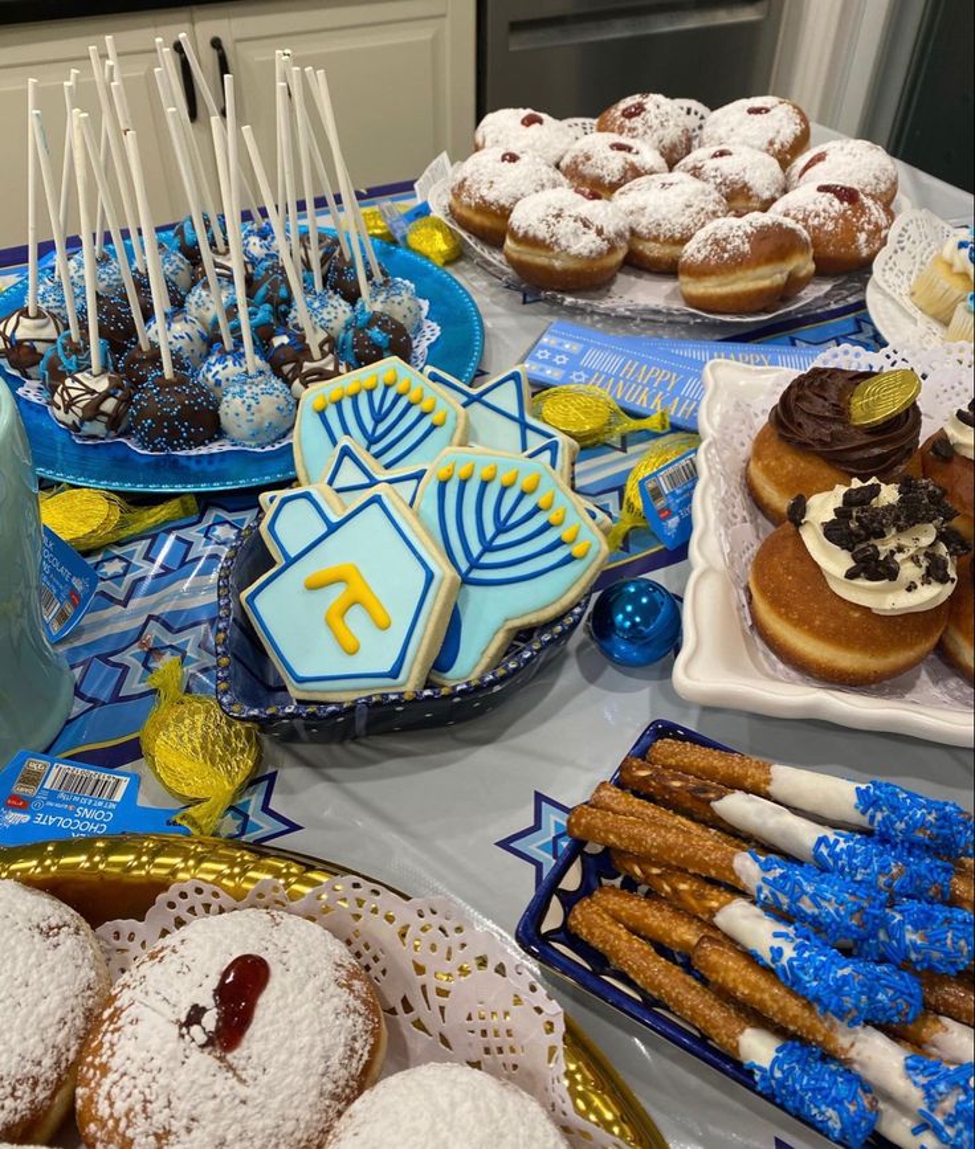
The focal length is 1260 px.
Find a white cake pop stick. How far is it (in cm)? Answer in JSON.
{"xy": [236, 216], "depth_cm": 58.5}
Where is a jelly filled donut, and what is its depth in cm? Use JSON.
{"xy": [745, 264], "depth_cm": 70.8}
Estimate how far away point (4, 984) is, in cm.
38.3
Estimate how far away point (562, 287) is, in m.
0.76
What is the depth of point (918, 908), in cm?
39.3
